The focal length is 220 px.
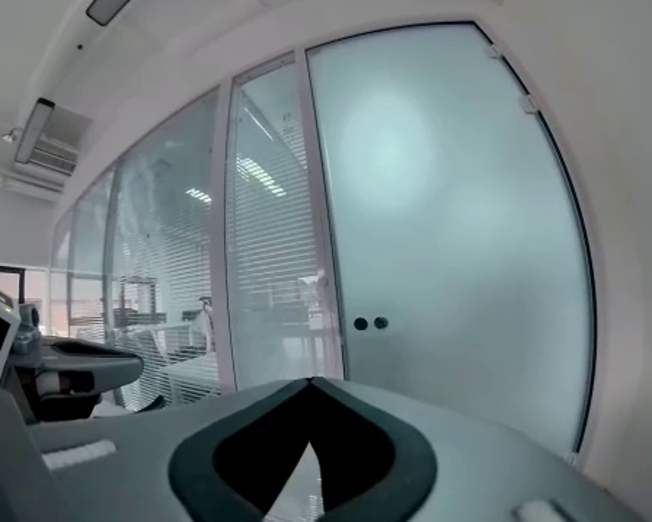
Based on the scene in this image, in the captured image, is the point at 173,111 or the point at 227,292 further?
the point at 173,111

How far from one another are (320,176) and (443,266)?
1.583 feet

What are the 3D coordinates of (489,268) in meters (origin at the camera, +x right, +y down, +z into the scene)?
(0.476, 0.018, 0.558)

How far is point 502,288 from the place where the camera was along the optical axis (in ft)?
1.770

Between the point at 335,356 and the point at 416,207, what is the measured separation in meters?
0.521

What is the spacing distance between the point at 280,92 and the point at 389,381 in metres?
1.195

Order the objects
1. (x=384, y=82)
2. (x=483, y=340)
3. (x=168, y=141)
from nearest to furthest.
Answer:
1. (x=483, y=340)
2. (x=384, y=82)
3. (x=168, y=141)

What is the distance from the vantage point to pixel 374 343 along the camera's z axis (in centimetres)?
62.5

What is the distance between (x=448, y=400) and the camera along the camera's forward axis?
538 millimetres

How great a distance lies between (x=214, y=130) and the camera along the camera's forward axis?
0.882 metres

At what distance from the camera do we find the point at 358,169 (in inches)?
27.71

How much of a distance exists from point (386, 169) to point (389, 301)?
0.422 metres

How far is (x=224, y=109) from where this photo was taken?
88.5cm

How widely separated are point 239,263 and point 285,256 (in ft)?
0.619

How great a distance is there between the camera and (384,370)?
60.5 cm

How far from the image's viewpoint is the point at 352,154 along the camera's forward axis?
0.715 metres

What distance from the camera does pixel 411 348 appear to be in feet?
1.950

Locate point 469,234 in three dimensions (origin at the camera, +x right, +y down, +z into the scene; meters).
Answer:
(0.423, -0.080, 0.586)

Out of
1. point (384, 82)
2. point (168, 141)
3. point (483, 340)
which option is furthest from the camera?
point (168, 141)

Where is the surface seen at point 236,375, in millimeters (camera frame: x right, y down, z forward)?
(-326, 422, 707)

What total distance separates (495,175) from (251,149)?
0.892 meters

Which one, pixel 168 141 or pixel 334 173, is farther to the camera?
pixel 168 141

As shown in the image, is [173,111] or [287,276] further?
[173,111]
